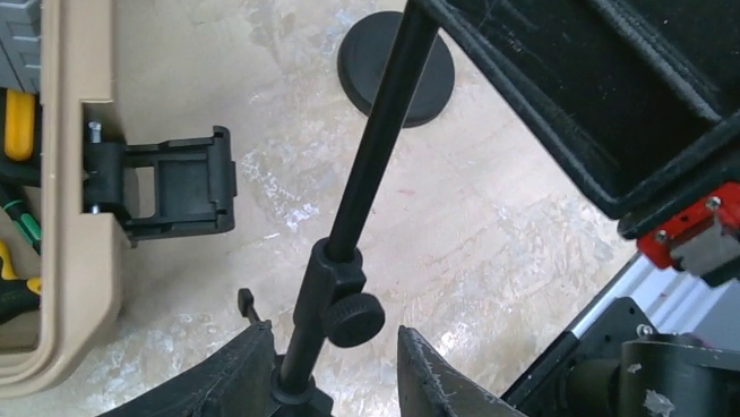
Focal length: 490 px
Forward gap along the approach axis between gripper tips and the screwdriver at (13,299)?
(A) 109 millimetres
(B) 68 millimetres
A

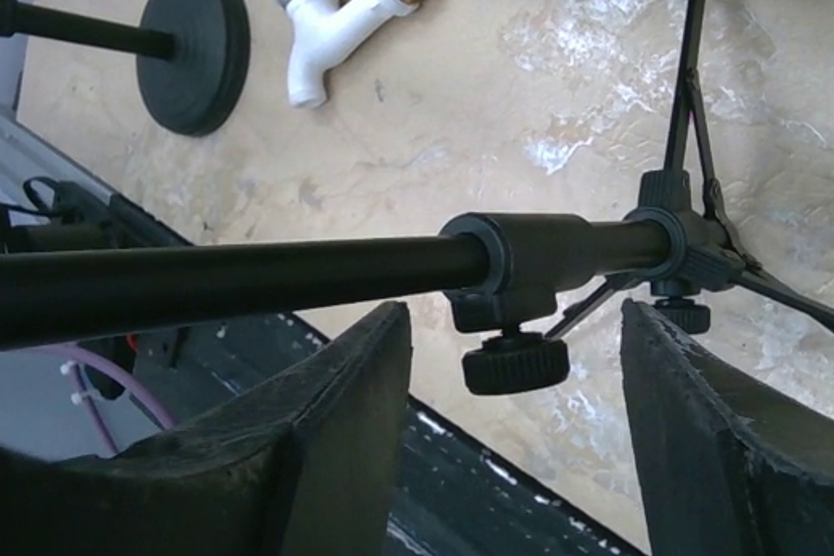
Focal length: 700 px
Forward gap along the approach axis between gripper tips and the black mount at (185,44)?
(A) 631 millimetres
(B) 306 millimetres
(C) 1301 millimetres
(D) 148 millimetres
B

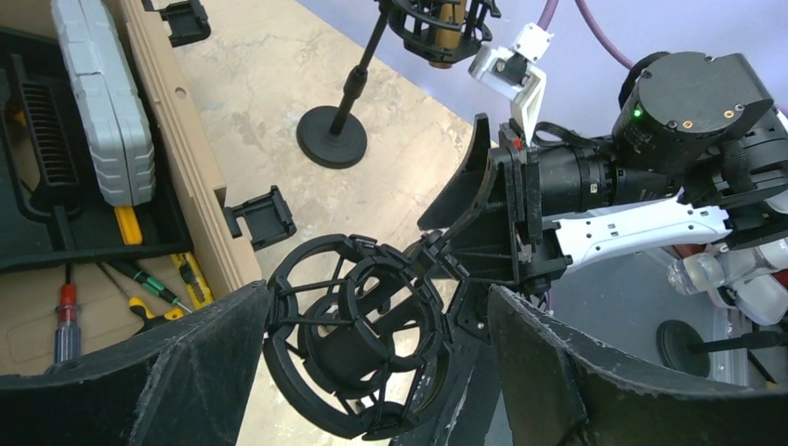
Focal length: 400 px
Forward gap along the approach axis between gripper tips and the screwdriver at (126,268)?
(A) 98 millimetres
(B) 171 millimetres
B

